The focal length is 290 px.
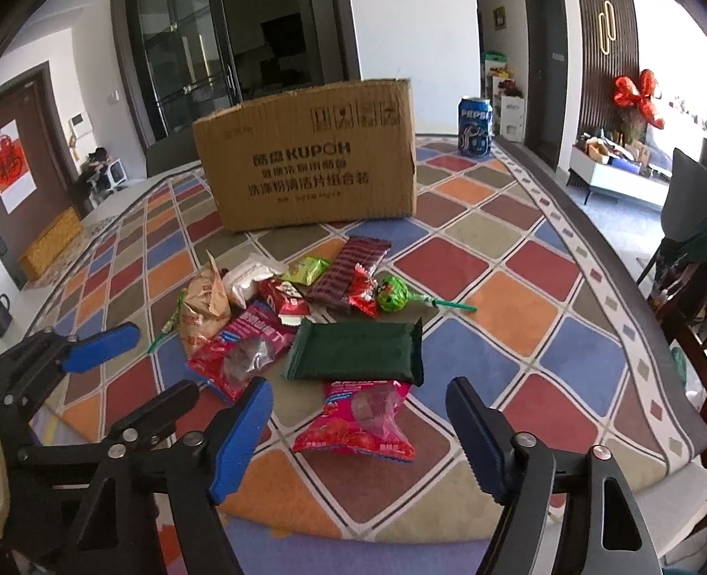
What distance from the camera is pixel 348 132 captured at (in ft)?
0.796

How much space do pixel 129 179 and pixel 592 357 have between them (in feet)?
8.401

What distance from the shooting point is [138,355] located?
22.0 cm

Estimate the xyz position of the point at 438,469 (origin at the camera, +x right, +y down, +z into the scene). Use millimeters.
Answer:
(44, 95, 127)

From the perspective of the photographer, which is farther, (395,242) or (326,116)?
(395,242)

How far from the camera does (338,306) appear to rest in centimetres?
22.4

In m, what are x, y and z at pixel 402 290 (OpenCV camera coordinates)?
(0.035, 0.002, 0.208)

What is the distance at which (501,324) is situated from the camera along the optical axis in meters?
0.196

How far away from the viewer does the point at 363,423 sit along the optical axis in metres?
0.124

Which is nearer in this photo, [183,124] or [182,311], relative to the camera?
[182,311]

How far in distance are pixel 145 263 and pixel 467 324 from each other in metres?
0.418

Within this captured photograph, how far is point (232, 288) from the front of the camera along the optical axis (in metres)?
0.227

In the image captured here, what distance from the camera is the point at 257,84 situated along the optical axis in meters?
2.894

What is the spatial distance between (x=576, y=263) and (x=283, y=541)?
33.4 cm

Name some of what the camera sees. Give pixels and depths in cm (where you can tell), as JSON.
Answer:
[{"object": "wooden chair", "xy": [699, 297]}, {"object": "Pepsi can", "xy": [473, 125], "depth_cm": 41.6}, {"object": "woven box", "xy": [49, 242]}, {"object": "cardboard box", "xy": [308, 165], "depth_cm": 27.0}, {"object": "green lollipop", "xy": [395, 299], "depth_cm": 20.6}, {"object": "pink-red snack bag", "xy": [360, 422], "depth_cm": 12.5}]

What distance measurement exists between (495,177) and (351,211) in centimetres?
24.8

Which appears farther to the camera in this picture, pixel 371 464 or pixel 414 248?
pixel 414 248

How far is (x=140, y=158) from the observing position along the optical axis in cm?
154.1
